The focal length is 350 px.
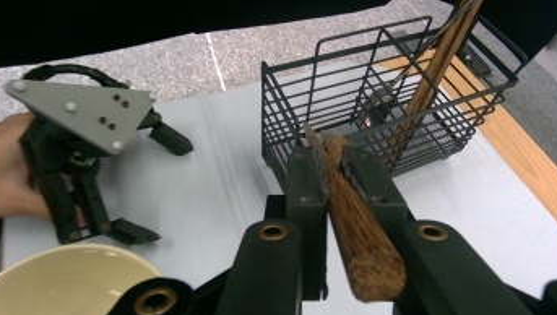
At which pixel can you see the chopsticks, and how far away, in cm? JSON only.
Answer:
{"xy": [450, 34], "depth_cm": 30.6}

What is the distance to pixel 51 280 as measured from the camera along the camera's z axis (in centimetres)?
22.1

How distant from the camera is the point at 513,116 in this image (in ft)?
4.329

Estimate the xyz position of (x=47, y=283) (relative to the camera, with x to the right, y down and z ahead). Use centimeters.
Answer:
(-14.0, 7.7, 22.1)

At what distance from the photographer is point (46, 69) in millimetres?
265

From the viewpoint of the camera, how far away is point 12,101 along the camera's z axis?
124.0 centimetres

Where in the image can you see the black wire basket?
(377,99)

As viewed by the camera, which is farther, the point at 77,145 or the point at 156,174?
the point at 156,174

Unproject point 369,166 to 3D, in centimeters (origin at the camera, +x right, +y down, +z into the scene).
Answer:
(2.5, 0.2, 9.4)

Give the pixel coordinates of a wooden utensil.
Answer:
[358,229]

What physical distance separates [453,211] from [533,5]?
3.748ft

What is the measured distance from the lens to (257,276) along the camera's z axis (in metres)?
0.060

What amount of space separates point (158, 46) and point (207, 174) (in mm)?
1238

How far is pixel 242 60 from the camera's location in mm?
1417

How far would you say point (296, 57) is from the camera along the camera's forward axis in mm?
1449

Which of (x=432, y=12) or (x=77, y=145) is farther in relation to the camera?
(x=432, y=12)

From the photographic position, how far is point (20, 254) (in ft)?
1.024

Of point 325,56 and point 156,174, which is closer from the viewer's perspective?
point 325,56

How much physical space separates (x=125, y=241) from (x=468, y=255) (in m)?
0.290

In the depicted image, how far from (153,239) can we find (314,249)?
254 mm
